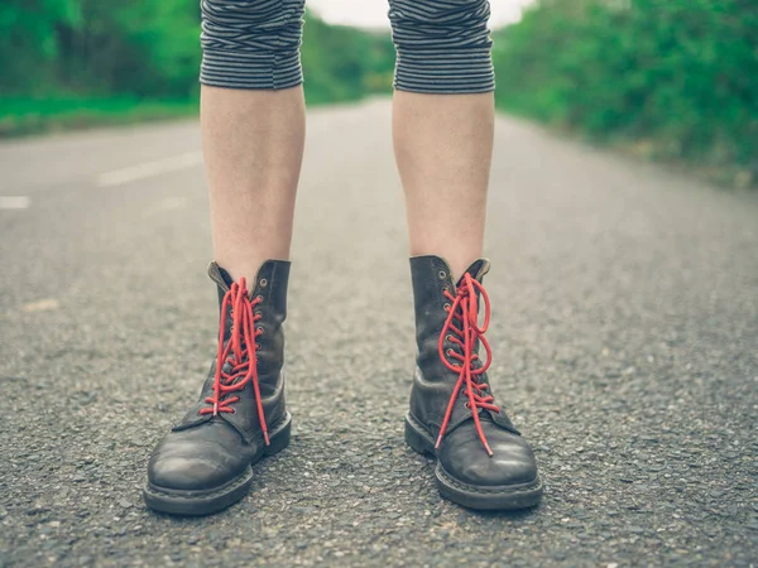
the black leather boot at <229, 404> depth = 1.2 m
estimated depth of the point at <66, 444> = 1.2 m
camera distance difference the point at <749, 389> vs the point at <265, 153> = 0.2 m
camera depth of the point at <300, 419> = 1.3 m
